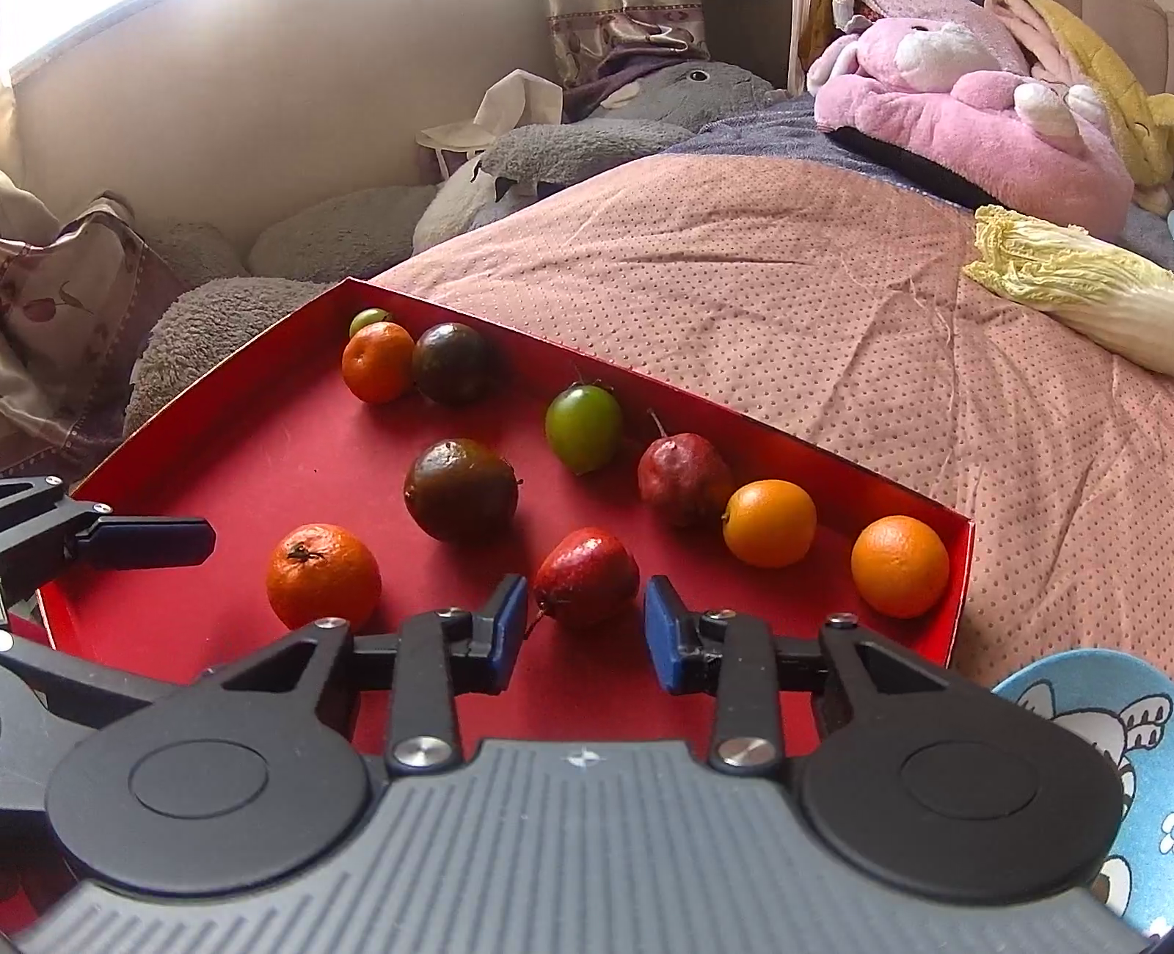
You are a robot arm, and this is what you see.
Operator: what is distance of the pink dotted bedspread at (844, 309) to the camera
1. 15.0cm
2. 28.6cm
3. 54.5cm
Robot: 2
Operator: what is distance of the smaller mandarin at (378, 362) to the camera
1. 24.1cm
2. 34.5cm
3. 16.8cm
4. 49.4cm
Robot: 1
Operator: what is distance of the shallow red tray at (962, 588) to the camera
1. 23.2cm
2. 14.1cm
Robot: 2
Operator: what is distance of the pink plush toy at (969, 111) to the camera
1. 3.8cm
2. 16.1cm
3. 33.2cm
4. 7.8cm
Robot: 3
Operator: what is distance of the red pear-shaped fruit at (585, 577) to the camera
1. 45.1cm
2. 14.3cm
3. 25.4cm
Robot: 2
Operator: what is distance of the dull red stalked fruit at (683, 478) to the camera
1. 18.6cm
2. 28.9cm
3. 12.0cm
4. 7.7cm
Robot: 1
